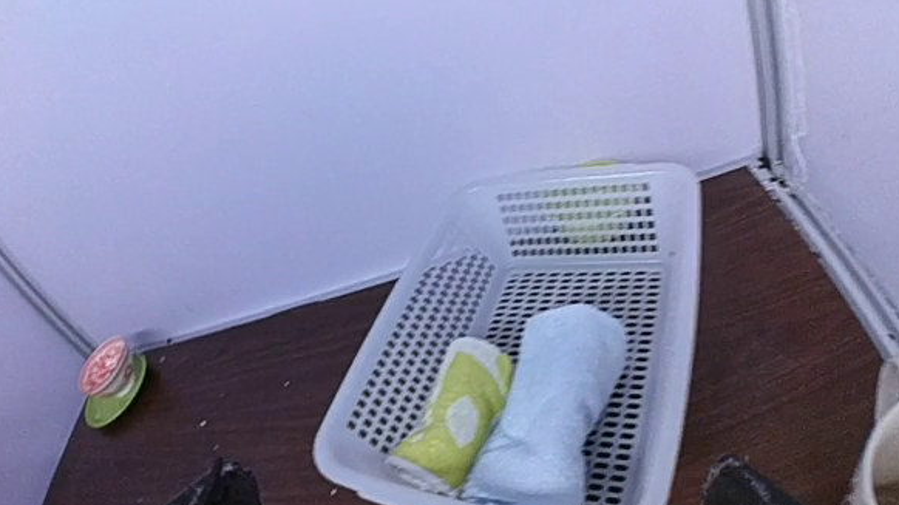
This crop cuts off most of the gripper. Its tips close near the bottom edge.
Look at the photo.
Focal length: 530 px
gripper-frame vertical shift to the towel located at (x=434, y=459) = 0.230 m down
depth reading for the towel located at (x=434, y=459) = 0.369 m
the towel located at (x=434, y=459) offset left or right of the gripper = 0.030 m left
